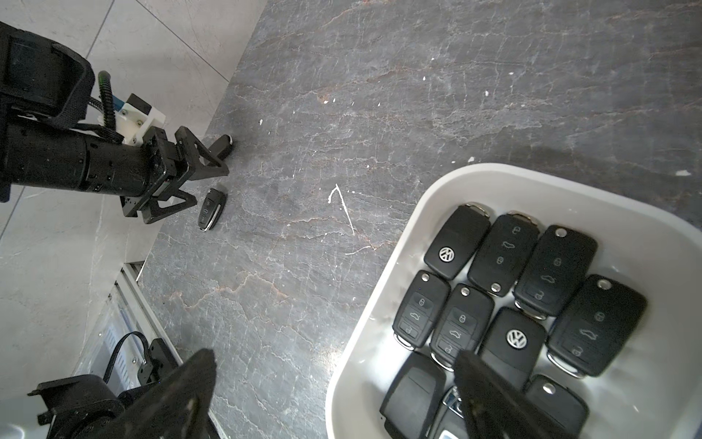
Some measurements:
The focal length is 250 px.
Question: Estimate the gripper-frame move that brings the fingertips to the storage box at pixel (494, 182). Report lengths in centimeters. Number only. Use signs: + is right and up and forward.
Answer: (12.0, 2.7, 12.1)

